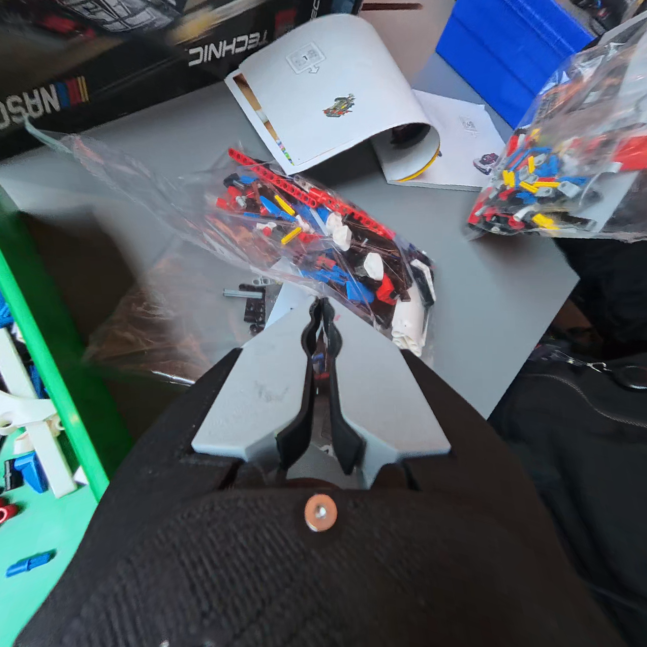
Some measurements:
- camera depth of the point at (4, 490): 15 centimeters.
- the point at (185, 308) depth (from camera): 21 centimeters.
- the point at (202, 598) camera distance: 4 centimeters.
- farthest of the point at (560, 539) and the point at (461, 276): The point at (461, 276).
